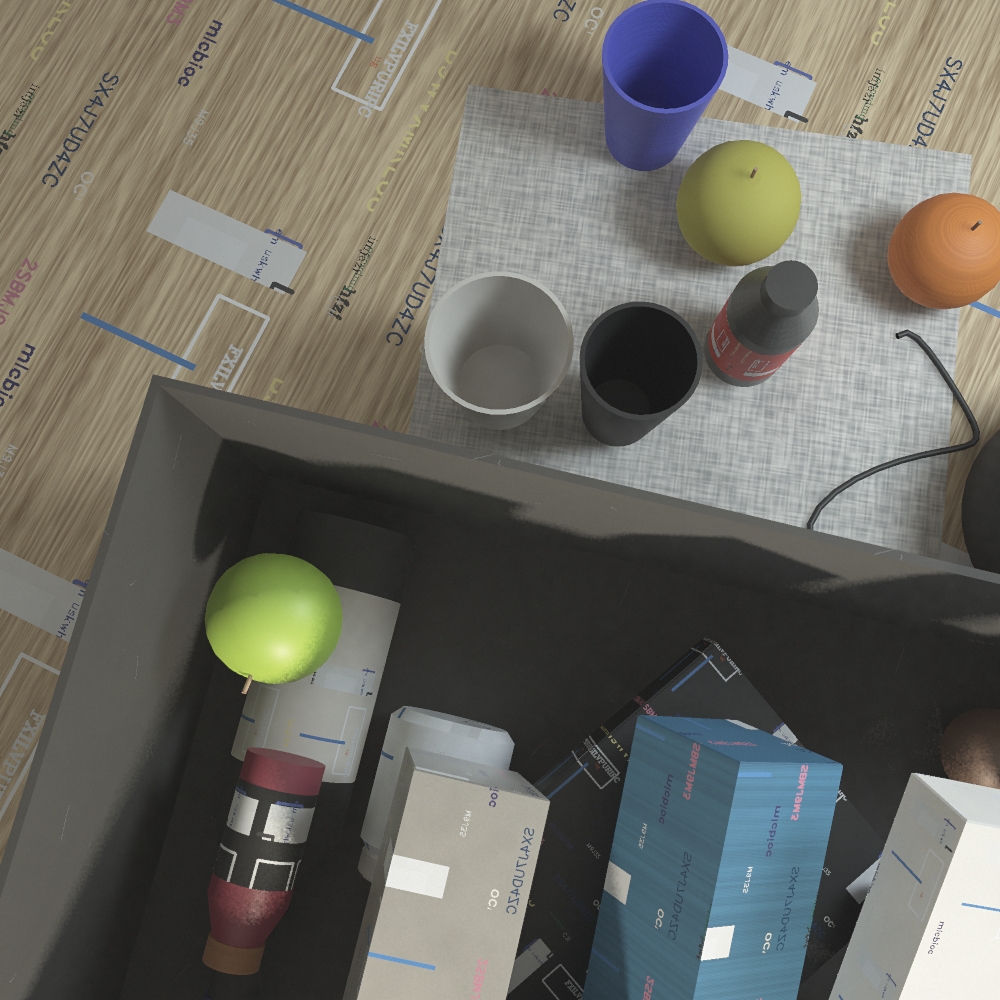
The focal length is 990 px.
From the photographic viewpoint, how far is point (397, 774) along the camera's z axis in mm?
568

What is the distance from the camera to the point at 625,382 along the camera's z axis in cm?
67.6

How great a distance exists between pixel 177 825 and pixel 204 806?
20 millimetres

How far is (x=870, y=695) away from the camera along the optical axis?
64.2 cm

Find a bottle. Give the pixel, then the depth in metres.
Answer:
(259, 856), 0.512 metres

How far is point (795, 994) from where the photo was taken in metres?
0.469

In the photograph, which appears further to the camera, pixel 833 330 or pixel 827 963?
pixel 833 330

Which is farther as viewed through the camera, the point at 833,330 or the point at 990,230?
the point at 833,330

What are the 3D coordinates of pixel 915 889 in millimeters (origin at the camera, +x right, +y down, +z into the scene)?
(169, 159, 403)

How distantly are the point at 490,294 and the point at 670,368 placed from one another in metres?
0.121

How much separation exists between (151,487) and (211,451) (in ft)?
0.245

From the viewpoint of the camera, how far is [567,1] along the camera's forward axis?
72.9cm

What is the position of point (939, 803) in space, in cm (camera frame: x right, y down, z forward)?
(17.8, 12.3, 40.1)

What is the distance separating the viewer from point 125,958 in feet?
1.986

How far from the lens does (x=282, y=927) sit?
0.619 metres

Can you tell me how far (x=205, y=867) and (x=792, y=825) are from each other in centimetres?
37.3

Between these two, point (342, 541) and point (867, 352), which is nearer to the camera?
point (342, 541)

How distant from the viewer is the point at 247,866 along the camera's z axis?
511 millimetres
